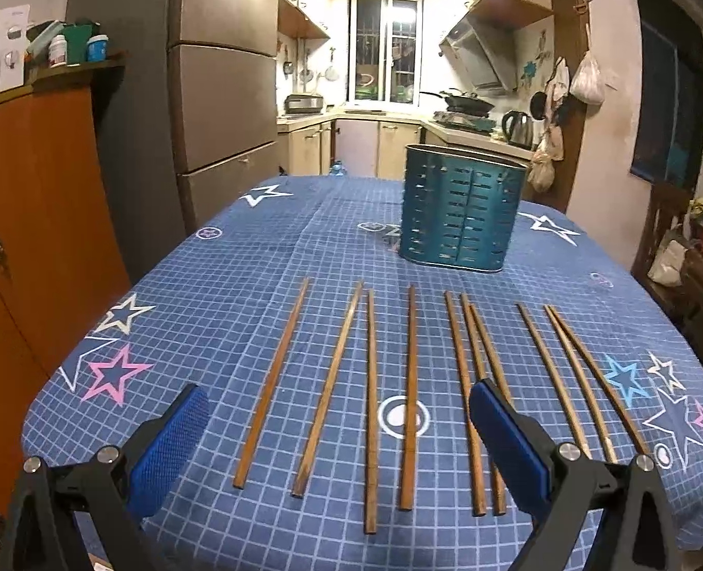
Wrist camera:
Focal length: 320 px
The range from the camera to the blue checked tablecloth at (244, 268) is 39 cm.
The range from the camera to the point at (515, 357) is 27 cm.
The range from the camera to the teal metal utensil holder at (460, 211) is 36 cm.
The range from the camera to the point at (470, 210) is 35 cm.
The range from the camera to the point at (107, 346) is 25 cm.
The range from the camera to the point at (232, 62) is 72 cm.
